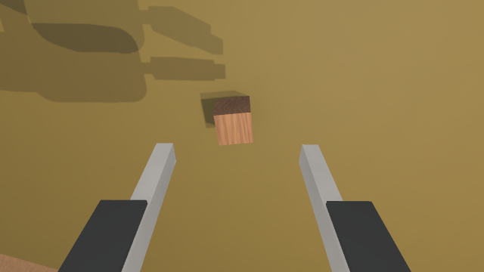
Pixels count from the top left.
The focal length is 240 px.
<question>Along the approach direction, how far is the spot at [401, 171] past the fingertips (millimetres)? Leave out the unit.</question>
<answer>131</answer>
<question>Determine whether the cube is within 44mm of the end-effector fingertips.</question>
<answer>No.</answer>
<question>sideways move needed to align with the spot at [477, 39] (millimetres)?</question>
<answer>233 right</answer>
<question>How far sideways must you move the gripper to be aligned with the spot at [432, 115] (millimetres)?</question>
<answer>228 right</answer>
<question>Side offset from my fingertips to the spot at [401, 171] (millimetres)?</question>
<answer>224 right</answer>
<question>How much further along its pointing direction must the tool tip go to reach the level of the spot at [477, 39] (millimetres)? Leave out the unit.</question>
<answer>131</answer>
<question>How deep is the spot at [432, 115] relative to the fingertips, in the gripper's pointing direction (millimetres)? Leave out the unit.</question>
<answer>131</answer>
